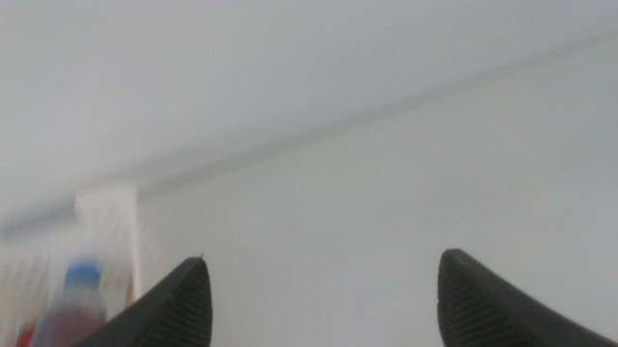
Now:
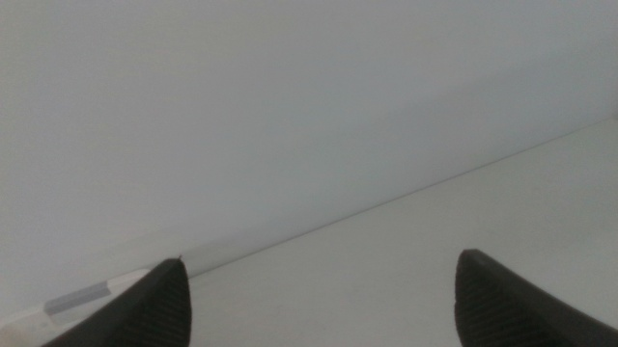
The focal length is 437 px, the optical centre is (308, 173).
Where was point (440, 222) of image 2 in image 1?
[516, 124]
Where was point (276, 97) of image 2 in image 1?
out of view
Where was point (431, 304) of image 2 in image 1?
[498, 232]
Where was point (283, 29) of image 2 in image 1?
out of view
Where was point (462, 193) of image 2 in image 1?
[547, 87]
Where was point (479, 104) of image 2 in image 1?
out of view
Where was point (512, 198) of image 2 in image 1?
[612, 99]
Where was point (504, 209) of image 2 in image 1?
[601, 114]
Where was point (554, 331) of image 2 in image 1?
on the gripper
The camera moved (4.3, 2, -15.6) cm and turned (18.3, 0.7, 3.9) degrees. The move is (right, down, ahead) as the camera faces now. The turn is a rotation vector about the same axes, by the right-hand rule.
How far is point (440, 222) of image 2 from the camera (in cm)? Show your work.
Same point in image 1: (516, 124)
Lens distortion: small
Corrected for the turn = (516, 124) rotated by (-18.3, -0.7, -3.9) degrees = (513, 251)
Disparity in x = 513 - 440 = 73 px
Pixels from centre = 513 - 308 = 205 px
Depth = (focal length × move right - pixels from centre × move ahead) / disparity = (437 × 4.3 - 205 × (-15.6)) / 73 = (1879.1 - (-3198)) / 73 = 5077.1 / 73 = 69.5 cm
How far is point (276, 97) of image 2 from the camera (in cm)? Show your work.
Same point in image 1: out of view, so can't triangulate
Estimated depth ≈ 57.3 cm
